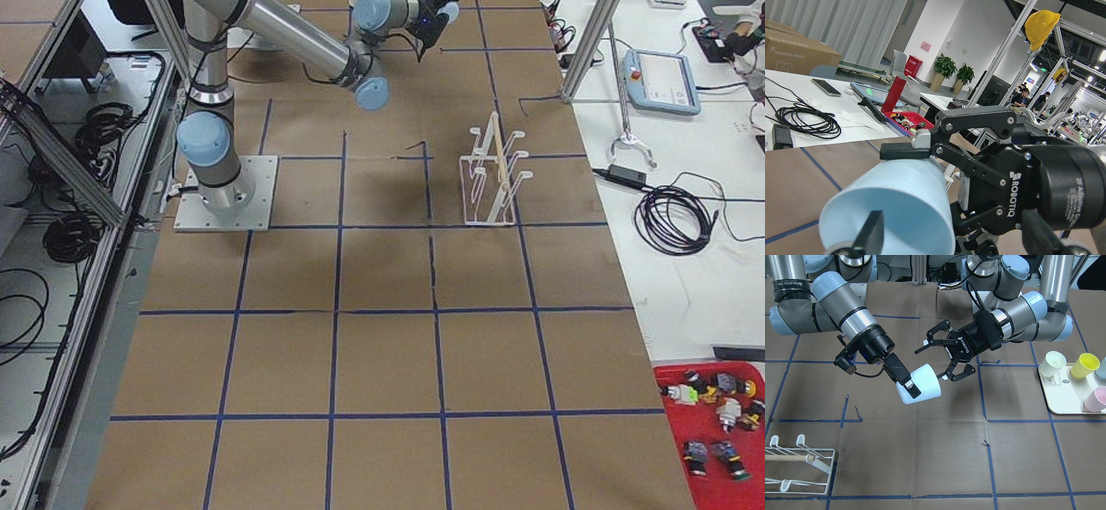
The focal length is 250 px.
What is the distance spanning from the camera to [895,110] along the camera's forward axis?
1.444 metres

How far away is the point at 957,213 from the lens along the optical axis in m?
0.211

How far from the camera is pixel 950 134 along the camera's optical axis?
18.9 cm

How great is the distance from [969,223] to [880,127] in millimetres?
1060

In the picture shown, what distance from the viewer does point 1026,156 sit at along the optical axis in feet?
0.654

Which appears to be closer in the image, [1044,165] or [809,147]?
[1044,165]

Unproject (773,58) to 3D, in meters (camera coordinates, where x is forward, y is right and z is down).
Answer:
(2.459, -1.634, -0.706)

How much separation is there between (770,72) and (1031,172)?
1292mm

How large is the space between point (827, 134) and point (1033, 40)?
146.9 centimetres

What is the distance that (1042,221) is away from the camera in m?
0.131

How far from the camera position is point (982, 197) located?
0.200 meters

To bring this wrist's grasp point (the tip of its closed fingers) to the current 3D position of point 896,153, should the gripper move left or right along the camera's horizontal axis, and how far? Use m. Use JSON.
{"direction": "left", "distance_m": 0.042}

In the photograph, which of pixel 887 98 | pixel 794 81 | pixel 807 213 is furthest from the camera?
pixel 887 98

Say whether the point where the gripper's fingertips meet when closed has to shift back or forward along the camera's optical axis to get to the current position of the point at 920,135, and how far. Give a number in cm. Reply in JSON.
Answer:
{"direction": "forward", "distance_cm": 2.5}

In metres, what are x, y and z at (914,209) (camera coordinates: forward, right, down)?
(0.145, -0.013, 0.048)

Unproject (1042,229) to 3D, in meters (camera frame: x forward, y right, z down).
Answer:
(0.123, 0.053, 0.051)

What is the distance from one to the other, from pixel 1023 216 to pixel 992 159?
0.057 m

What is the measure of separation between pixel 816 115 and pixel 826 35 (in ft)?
10.569

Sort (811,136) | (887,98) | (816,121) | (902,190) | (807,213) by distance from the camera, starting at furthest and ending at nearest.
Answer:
(887,98)
(816,121)
(811,136)
(807,213)
(902,190)

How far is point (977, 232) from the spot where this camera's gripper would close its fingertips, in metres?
0.076

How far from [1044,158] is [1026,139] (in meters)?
0.082

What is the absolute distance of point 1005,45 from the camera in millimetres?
1267

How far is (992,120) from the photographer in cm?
18.9

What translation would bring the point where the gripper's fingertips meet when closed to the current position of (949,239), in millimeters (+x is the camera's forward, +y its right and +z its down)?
(-20, -5, 6)

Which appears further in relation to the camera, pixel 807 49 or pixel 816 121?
pixel 807 49

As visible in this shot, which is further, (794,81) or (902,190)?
(794,81)

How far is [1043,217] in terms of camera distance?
186 millimetres
